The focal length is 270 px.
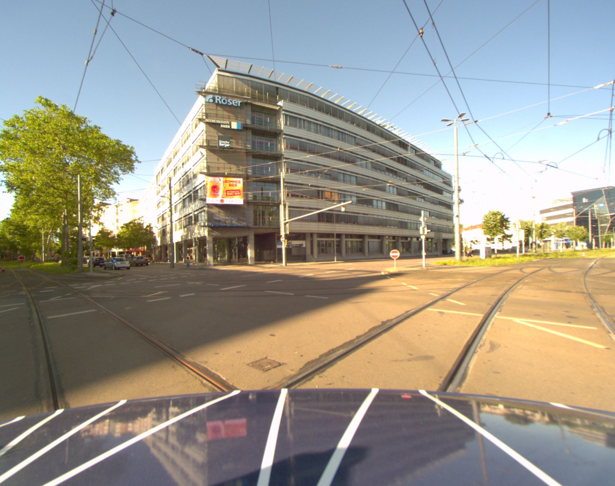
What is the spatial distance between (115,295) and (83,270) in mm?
18773

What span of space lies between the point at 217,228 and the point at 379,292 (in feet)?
86.7

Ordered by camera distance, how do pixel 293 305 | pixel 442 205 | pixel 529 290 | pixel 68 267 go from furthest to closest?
pixel 442 205 → pixel 68 267 → pixel 529 290 → pixel 293 305

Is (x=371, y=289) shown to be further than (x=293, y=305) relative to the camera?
Yes

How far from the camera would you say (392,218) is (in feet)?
173

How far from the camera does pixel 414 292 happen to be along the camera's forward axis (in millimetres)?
11077

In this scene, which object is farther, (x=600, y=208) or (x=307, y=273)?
(x=600, y=208)

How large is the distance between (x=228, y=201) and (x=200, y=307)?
85.7ft

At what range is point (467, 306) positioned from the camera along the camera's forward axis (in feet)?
27.9

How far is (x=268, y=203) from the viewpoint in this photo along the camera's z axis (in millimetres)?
36463

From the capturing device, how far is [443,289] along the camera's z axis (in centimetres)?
1196

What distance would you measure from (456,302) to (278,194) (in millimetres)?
30865

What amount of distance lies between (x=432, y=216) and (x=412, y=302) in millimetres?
64139

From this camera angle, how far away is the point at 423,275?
18.5 m

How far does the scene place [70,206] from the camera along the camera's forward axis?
29.4 m

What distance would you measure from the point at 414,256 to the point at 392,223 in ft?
39.2

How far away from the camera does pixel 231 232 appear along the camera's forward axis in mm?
33781

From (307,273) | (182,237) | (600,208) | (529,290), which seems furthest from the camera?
(182,237)

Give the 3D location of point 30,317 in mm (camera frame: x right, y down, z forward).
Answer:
(-7953, 2125, 6953)

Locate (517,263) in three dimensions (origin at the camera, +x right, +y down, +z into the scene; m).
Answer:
(20.65, 2.12, 28.49)

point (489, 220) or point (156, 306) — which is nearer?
point (156, 306)

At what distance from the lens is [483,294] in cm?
1050

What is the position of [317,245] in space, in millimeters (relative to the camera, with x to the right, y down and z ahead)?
(1267, 346, 39489)
